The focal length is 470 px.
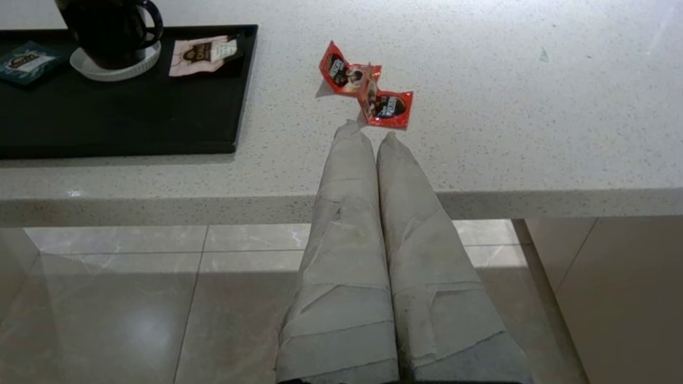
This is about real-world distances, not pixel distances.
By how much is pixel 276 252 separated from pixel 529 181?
1.156 m

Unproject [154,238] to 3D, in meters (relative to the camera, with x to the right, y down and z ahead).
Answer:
(-0.607, 0.151, 1.511)

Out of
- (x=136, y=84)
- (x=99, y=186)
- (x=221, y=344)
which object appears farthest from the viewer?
(x=221, y=344)

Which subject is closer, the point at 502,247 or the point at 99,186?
the point at 99,186

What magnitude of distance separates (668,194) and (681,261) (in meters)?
0.515

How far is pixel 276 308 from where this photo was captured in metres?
1.357

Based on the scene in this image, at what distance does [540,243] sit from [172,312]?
3.711 feet

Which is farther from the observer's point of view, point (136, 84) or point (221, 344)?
point (221, 344)

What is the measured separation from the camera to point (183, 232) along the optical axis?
152.9 centimetres

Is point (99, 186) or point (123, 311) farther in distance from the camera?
point (123, 311)

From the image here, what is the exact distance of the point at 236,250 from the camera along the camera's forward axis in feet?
4.904

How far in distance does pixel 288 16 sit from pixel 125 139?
30.4 cm

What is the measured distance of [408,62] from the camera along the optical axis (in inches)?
21.99

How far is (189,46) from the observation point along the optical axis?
567mm

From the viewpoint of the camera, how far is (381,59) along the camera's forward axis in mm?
562

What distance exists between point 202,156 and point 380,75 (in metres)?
0.224

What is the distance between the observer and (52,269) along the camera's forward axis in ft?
4.716

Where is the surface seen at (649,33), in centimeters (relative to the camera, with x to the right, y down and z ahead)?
(39.5, -20.5, 60.5)

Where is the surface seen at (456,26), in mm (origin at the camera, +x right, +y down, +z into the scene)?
(151, -218, 620)

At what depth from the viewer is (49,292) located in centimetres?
138.9

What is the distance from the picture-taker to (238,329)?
131.8cm

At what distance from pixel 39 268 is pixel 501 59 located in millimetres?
1488

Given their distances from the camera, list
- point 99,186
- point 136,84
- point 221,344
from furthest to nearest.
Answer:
point 221,344 > point 136,84 > point 99,186
